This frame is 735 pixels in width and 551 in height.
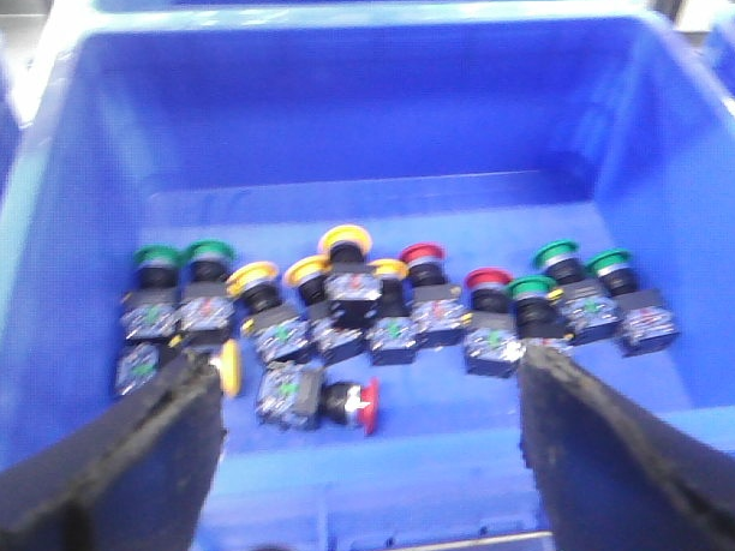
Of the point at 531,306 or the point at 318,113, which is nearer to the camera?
the point at 531,306

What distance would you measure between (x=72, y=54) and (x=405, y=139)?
257mm

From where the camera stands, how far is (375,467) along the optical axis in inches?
9.13

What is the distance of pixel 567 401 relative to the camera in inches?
3.75

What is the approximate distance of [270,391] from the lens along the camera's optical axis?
0.388 m

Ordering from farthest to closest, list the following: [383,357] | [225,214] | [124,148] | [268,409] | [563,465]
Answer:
[225,214]
[124,148]
[383,357]
[268,409]
[563,465]

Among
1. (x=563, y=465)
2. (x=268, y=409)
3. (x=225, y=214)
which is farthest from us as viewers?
(x=225, y=214)

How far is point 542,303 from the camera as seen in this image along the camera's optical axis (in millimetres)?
437

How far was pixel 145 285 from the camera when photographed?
1.409 ft

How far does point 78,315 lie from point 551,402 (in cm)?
31.5

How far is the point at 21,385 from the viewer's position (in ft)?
0.891

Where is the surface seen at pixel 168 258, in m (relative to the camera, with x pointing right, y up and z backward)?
(-0.149, 0.013, -0.441)

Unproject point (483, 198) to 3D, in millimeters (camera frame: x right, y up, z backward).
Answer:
(105, 70, -534)

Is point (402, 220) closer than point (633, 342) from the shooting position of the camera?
No

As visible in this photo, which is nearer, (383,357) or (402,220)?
(383,357)

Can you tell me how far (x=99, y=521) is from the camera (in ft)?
0.237

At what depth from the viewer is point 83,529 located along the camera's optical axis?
0.228ft

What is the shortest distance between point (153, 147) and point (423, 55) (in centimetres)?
22.6

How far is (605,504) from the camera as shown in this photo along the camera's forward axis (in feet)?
0.281

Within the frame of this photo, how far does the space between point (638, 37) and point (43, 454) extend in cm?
47.9

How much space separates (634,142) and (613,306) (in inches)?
5.25

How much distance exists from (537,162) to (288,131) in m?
0.234

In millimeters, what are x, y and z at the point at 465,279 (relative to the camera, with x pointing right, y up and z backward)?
(76, -3, -461)
